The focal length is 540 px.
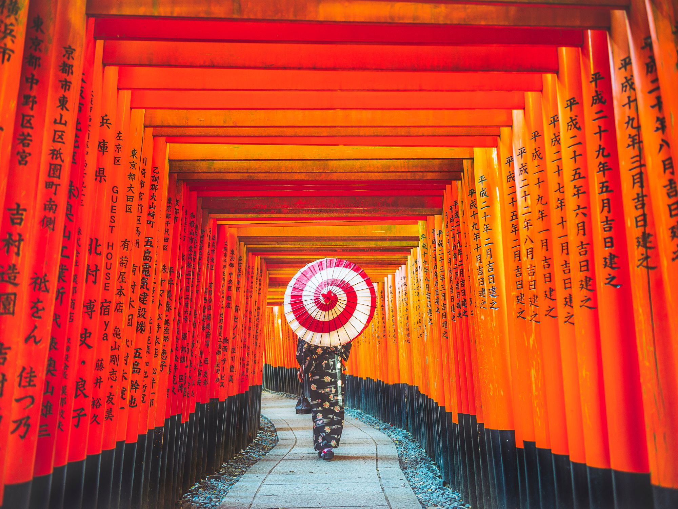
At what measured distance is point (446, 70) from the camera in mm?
3926

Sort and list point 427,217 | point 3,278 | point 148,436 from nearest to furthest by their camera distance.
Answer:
point 3,278
point 148,436
point 427,217

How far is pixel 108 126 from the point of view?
391cm

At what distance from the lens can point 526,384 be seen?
4.15 m

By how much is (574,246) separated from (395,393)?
9044mm

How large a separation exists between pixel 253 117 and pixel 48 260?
256 cm

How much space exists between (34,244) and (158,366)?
2842 mm

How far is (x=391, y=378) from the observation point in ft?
40.4

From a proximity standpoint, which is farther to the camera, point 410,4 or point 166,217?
point 166,217

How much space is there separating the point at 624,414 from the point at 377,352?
10905 mm

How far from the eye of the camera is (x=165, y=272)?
5.57 metres

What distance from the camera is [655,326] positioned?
2.65m

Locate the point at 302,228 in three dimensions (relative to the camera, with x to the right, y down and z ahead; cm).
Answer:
(-62, -44, 930)

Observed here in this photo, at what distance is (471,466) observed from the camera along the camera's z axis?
227 inches

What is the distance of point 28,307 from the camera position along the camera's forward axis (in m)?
2.72

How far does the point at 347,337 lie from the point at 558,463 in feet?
14.7

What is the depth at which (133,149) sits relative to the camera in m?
4.66

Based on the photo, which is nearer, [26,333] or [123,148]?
[26,333]

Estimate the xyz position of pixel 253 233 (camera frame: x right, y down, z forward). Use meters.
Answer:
(-1.44, -0.35, 9.16)

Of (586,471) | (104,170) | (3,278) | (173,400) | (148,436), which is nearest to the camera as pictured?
(3,278)

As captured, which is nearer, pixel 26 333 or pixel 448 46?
pixel 26 333

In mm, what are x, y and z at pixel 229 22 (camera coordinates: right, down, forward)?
(-699, -1484, 3482)

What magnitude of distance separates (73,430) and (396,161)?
416 cm
